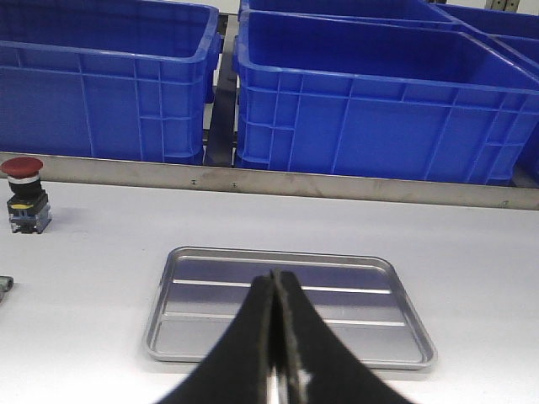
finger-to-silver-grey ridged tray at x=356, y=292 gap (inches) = 12.5
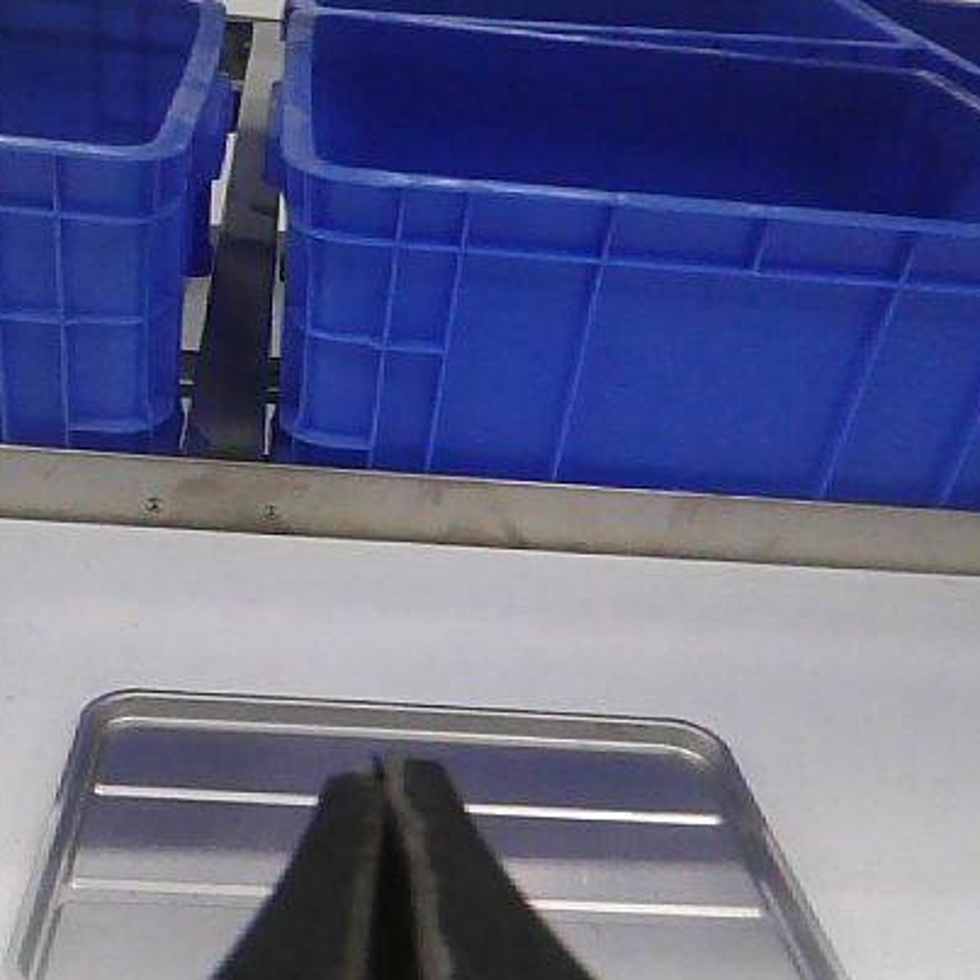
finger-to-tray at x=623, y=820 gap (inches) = 12.5
